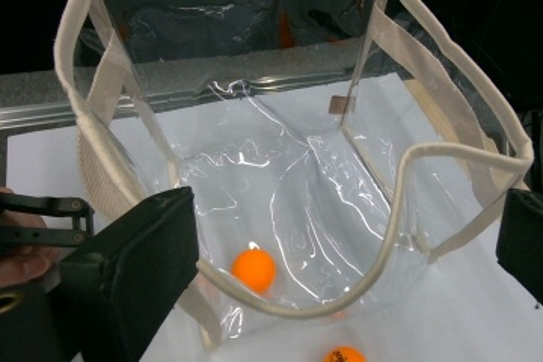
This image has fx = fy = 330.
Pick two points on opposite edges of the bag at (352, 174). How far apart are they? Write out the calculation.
Actual size ≈ 23.4 cm
Edge pixels: (82, 174), (522, 174)
Size in pixels = 522 − 82 = 440 px
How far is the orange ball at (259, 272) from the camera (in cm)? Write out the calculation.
Actual size ≈ 3.8 cm
Edge pixels: (240, 255), (272, 283)
Size in pixels = √((272 − 240)² + (283 − 255)²) = 43 px
Distance from the camera = focal length × actual size / size in pixels = 330 × 3.8 / 43 = 29.2 cm
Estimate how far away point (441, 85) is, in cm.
25.3
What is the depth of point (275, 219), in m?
0.35
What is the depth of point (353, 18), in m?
0.32
